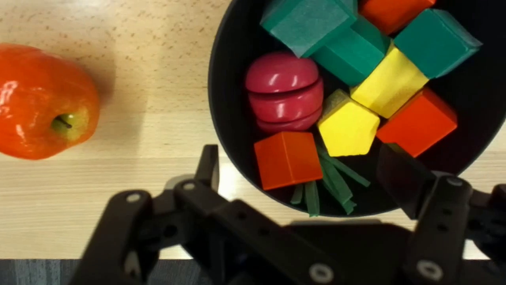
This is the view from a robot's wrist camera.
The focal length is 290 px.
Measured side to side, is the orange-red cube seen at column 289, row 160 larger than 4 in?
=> nope
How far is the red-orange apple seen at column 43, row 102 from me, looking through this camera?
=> Maybe 7.2 in.
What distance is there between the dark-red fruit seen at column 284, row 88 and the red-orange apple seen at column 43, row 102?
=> 5.9 in or so.
